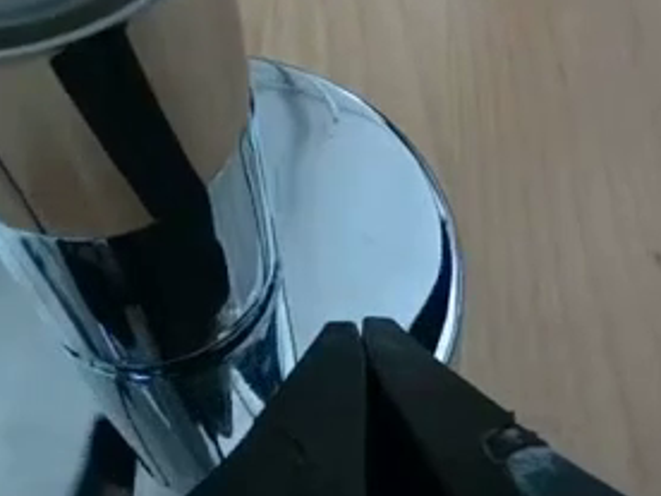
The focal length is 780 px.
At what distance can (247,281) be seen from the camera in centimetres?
10.2

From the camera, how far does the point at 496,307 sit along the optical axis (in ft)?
0.44

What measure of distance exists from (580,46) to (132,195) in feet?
0.41

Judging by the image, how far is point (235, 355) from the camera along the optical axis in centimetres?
10.7

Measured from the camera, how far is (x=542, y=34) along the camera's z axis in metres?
0.17

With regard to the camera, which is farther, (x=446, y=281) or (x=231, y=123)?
(x=446, y=281)

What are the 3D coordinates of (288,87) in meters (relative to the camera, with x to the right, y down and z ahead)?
(-0.008, -0.030, 0.146)

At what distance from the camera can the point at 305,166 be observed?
5.34 inches

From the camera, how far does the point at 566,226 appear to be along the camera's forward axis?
142 mm

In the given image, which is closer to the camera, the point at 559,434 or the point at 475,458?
the point at 475,458

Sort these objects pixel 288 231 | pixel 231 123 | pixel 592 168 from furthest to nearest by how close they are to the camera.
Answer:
pixel 592 168
pixel 288 231
pixel 231 123

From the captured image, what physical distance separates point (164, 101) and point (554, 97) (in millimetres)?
110

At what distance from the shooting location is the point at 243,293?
102 mm

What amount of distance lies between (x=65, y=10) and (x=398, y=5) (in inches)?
4.99

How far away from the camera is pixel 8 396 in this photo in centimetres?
11.7

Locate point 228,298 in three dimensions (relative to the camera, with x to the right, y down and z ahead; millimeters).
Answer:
(-13, 6, 99)

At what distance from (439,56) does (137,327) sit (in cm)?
10.1

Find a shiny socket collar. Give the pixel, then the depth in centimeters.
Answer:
(58, 89), 6.3 centimeters
